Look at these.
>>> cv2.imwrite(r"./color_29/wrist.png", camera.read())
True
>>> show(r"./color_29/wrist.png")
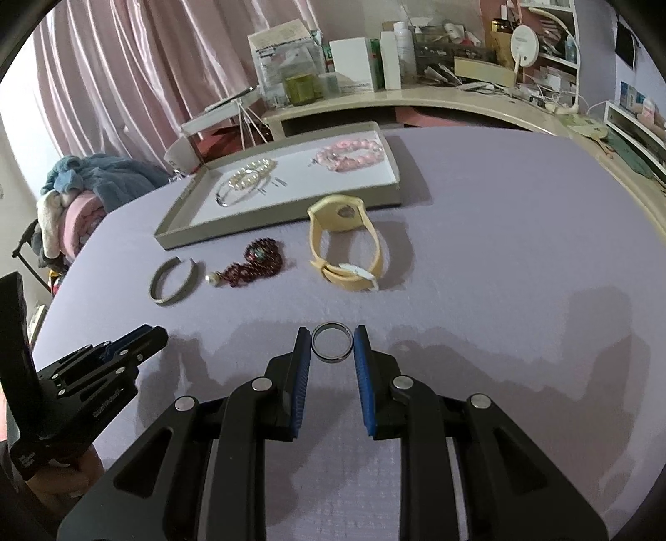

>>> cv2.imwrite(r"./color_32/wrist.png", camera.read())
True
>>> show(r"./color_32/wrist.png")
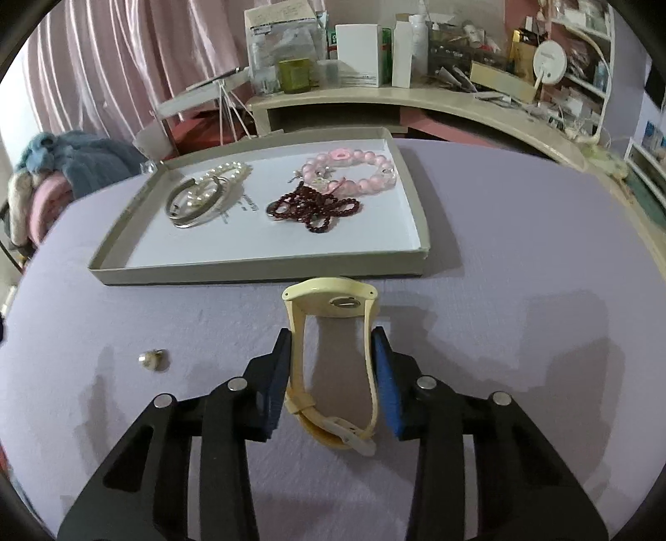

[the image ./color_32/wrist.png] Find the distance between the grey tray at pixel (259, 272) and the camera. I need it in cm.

Approx. 16 cm

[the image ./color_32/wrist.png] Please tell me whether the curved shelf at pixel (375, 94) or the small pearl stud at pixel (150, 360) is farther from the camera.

The curved shelf

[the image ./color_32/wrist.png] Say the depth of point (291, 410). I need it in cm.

Approx. 11 cm

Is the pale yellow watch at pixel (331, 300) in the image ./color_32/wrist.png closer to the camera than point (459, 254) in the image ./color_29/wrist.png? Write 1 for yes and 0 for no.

1

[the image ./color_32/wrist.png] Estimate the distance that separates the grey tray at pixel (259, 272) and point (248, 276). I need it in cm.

Approx. 1 cm

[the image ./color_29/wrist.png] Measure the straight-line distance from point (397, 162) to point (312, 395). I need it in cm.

Approx. 28 cm

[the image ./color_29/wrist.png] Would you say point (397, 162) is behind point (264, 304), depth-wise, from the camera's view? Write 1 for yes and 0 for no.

1

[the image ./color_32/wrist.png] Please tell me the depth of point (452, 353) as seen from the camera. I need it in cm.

Approx. 13 cm

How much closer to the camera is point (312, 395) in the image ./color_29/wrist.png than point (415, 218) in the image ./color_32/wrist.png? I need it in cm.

3 cm

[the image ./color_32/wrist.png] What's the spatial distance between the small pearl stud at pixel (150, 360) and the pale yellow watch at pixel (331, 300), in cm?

Approx. 13 cm

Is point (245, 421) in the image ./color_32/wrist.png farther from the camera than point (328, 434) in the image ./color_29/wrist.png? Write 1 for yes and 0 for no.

0

